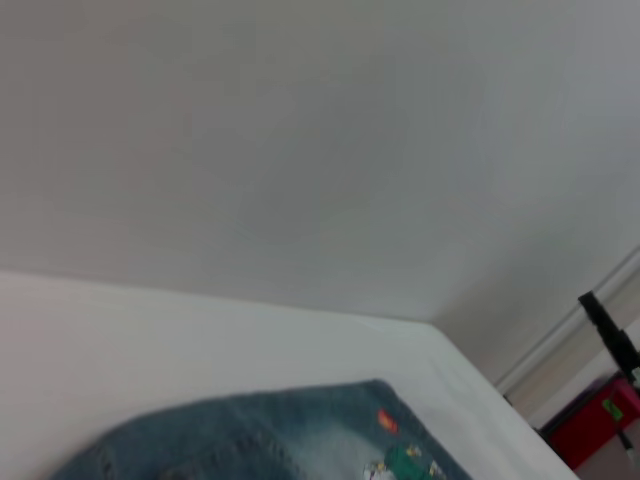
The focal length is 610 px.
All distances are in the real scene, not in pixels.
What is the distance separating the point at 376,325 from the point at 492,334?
0.508 meters

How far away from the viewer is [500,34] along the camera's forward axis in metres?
0.584

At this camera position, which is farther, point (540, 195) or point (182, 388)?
point (540, 195)

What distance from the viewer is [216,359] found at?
562mm

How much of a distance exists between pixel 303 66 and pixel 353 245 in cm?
28.6

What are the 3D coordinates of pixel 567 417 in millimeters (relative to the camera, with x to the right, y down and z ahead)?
(1428, 981, 3459)

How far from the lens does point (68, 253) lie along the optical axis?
0.482 meters

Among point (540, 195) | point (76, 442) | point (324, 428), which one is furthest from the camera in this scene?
point (540, 195)

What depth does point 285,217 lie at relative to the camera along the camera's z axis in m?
0.600

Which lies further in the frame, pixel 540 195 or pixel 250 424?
pixel 540 195

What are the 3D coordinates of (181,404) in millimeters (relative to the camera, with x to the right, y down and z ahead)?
(-101, 124, 469)

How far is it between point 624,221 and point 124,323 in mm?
1115

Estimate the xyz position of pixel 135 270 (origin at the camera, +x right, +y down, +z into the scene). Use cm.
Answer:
(-15.7, 2.4, 54.1)

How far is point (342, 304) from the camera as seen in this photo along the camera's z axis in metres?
0.820

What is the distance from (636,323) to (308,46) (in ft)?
8.009

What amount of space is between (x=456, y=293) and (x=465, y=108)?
0.446 metres

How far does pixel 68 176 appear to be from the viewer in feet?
1.416

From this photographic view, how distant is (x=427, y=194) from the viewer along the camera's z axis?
2.381ft

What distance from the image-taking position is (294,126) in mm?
516

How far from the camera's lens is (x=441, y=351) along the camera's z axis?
98.8cm

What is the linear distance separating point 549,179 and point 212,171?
59.0 centimetres

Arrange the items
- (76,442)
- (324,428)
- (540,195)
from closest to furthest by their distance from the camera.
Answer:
(76,442) → (324,428) → (540,195)

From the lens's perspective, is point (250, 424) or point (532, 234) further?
point (532, 234)
